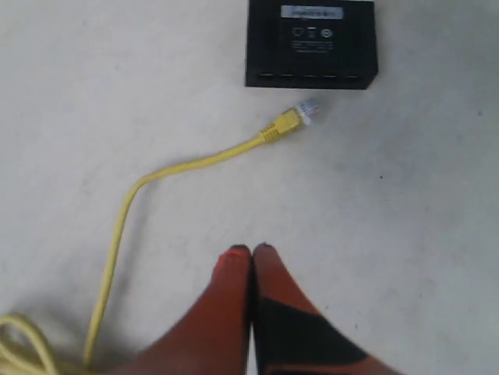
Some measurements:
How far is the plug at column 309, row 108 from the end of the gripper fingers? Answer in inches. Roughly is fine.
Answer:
5
